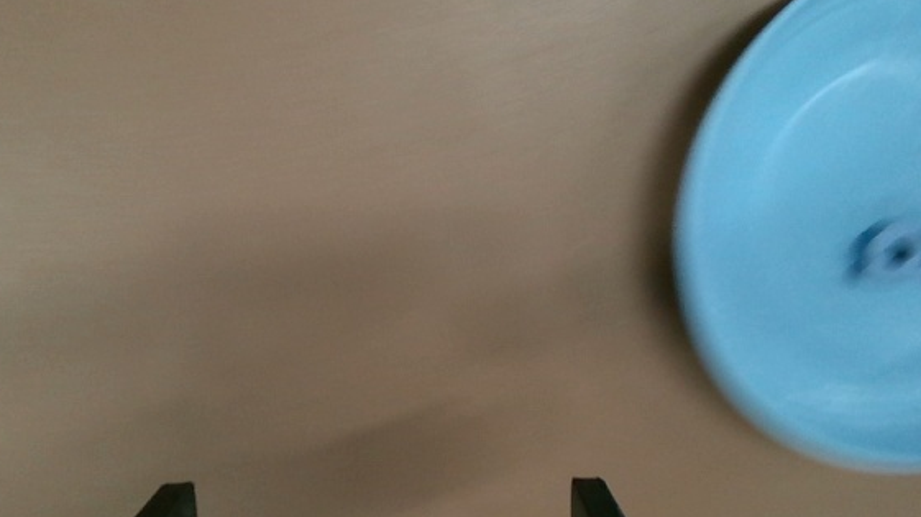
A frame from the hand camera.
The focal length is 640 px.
To aim the arm at the blue plate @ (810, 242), jog it 7 inches to the right and 2 inches up.
